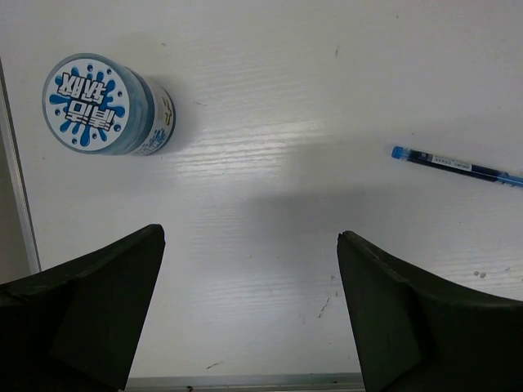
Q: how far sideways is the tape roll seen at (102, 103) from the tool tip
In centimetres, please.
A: left: 9.6
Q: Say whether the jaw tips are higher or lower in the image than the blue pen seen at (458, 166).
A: lower
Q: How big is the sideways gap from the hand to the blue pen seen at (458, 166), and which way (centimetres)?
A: right: 15.5
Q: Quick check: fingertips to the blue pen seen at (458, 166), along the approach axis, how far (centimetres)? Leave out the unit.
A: 9.2
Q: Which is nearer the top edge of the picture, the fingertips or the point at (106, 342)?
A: the fingertips
